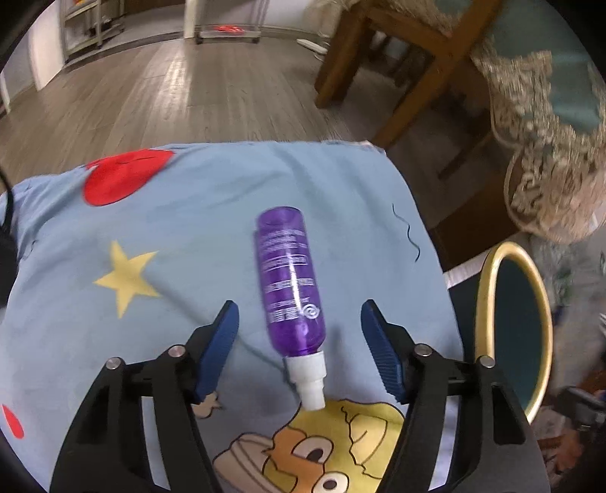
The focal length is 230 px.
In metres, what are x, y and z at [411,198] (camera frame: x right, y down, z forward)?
(0.119, -0.053, 0.224)

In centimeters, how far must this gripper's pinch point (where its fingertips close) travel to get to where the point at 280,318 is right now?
1.2

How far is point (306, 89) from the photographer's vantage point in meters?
0.710

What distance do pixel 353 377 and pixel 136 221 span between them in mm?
186

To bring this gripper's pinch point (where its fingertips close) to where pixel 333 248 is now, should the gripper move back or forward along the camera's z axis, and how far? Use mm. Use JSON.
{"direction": "forward", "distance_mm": 42}

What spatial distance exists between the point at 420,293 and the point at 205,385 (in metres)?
0.171

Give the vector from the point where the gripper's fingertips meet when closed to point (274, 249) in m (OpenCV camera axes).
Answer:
(-0.015, -0.034, 0.008)

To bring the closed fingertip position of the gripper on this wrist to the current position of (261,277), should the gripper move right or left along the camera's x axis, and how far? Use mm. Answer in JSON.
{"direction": "left", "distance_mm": 25}

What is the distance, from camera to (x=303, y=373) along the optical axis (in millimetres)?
116

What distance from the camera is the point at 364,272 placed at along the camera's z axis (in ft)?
0.557

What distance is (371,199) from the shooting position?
197mm

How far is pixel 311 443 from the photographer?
114 mm

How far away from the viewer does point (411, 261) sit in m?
0.182

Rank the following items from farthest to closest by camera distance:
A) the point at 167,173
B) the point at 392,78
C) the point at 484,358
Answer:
the point at 392,78
the point at 167,173
the point at 484,358

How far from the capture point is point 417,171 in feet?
2.169

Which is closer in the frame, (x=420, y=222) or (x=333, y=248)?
(x=333, y=248)

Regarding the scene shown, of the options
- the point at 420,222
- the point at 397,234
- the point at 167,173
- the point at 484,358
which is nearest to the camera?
the point at 484,358

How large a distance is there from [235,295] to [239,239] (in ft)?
0.128

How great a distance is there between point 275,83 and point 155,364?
2.900 ft

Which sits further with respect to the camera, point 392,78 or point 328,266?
point 392,78

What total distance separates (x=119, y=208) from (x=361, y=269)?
19.4 cm

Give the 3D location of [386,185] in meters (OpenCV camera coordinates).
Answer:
(0.087, -0.063, 0.216)

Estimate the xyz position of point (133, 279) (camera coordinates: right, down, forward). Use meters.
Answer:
(-0.110, 0.020, 0.125)

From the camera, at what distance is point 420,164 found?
0.688 meters

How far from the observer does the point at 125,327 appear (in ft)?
0.373

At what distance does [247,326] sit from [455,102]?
187.2 centimetres
